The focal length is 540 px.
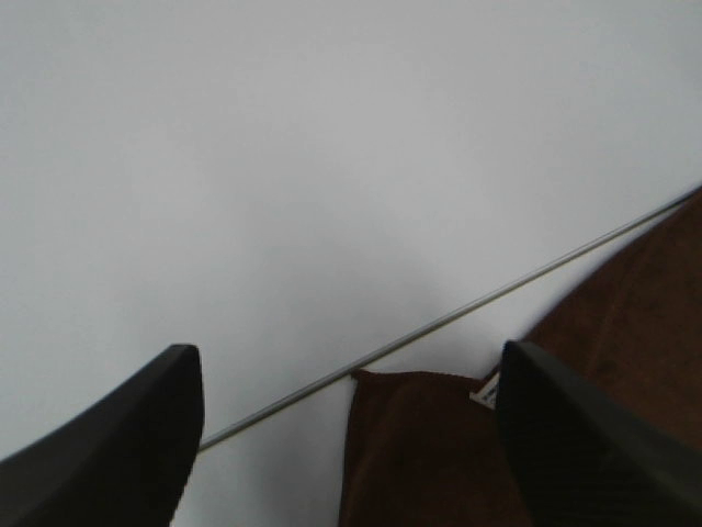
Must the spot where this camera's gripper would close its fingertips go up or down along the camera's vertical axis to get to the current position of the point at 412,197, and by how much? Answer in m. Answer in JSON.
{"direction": "up", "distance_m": 0.053}

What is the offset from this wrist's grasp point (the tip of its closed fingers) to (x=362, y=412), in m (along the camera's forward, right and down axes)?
(0.108, 0.006, 0.041)

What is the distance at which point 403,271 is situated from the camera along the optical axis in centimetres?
25.7

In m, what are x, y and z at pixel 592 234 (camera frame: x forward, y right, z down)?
(0.260, 0.116, -0.002)

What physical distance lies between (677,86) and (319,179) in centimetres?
20.1

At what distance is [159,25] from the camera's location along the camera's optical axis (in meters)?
0.338

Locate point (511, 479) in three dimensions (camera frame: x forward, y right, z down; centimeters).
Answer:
(21.3, 6.3, 9.3)

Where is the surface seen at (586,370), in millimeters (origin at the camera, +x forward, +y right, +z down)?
(232, 101, 56)

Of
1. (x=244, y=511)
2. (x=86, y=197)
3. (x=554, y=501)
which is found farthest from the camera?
(x=86, y=197)

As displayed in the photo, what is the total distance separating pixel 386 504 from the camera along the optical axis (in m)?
0.212

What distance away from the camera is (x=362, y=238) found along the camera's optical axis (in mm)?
267

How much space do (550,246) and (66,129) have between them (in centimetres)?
27.0

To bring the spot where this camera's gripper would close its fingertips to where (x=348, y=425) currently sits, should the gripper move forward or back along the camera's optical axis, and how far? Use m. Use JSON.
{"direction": "forward", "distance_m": 0.107}

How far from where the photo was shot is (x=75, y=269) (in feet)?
0.888

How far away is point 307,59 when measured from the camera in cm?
32.4

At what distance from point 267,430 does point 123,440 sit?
0.158 m

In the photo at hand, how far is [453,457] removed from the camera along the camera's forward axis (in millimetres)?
218

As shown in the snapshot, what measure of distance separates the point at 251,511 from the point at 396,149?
184mm

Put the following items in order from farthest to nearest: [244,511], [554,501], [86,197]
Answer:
[86,197], [244,511], [554,501]

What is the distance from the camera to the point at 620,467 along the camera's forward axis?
7.3 centimetres

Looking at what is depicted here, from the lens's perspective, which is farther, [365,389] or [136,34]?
[136,34]

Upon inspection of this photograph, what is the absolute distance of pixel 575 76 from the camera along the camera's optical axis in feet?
1.002

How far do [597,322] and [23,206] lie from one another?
290mm

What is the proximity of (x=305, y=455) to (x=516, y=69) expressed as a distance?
234 millimetres

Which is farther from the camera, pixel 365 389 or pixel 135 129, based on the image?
pixel 135 129

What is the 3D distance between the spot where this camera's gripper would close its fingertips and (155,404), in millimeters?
43
